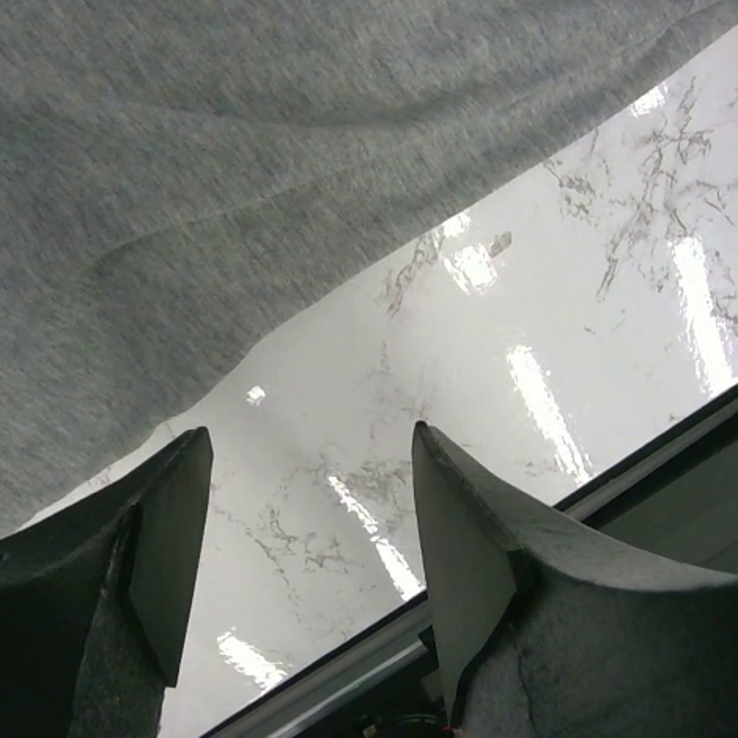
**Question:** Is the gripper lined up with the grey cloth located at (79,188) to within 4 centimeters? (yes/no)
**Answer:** no

